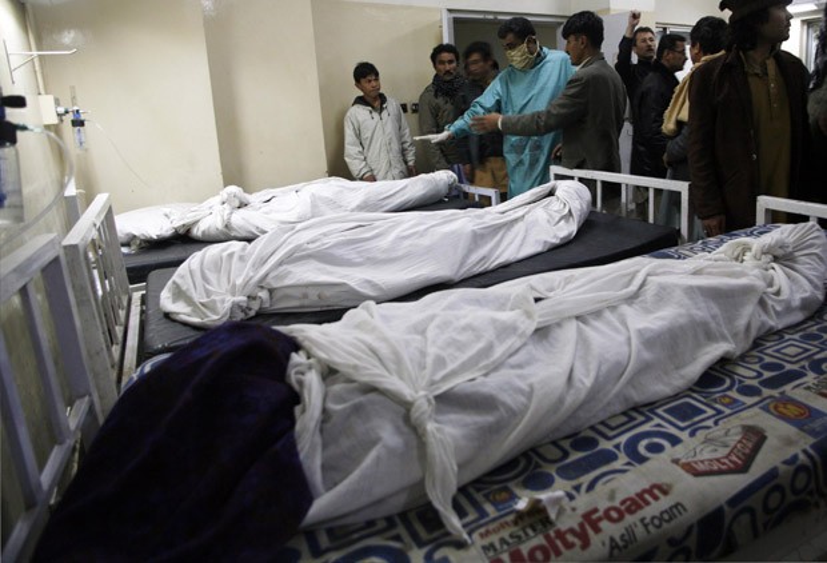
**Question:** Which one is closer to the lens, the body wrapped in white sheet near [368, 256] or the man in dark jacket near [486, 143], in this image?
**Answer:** body wrapped in white sheet

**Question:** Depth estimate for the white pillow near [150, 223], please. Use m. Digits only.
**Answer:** 3.15

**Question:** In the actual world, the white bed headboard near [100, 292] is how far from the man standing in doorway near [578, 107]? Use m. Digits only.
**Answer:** 2.07

